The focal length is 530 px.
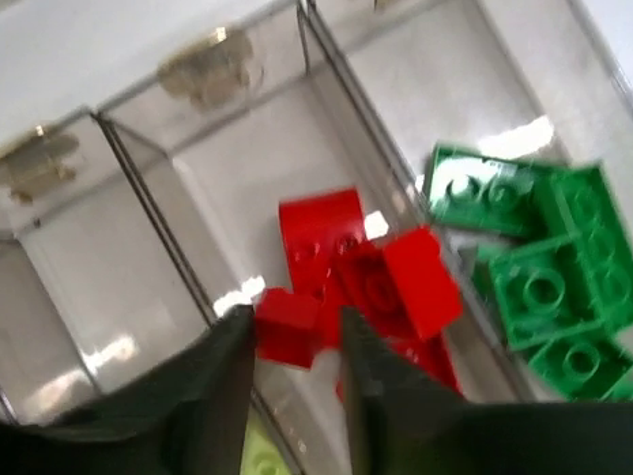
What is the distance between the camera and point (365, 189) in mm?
237

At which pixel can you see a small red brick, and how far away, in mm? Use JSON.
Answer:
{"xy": [285, 330], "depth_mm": 152}

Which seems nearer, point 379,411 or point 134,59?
point 379,411

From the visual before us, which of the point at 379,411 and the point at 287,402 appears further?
the point at 287,402

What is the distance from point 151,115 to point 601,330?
183 mm

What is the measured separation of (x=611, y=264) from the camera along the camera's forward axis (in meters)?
0.204

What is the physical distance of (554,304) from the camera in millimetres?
178

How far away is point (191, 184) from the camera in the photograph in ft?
0.790

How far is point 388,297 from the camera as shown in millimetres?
191

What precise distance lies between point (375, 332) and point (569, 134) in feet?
0.549

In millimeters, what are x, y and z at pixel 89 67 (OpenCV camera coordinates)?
(-105, -78, 247)

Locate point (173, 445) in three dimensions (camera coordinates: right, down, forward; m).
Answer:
(-0.019, 0.028, 0.069)

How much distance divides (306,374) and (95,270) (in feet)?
0.351

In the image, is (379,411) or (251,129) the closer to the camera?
(379,411)

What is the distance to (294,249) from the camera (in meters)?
0.197

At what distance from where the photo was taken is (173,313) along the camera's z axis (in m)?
0.239

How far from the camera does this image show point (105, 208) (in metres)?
0.242

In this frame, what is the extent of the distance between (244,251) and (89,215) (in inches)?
2.89
